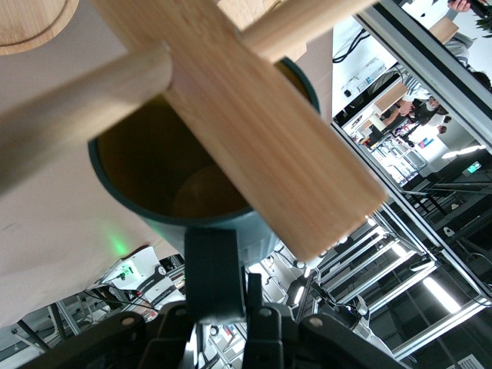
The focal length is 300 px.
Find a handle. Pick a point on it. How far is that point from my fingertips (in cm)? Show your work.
Where the fingertips would meet: pixel (229, 300), depth ≈ 16.4 cm
Handle: pixel (41, 130), depth ≈ 8.5 cm
Forward = object depth - fingertip depth = 8.5 - 16.4 = -7.9 cm
Right of the fingertips ≈ -4.9 cm
Down from the fingertips ≈ -7.9 cm
Straight-line distance = sqrt(forward^2 + right^2 + down^2) = sqrt((-7.9)^2 + (-4.9)^2 + (-7.9)^2) = 12.2 cm
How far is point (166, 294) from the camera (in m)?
1.118
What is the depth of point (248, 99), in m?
0.090
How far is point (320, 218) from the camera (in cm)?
8.6
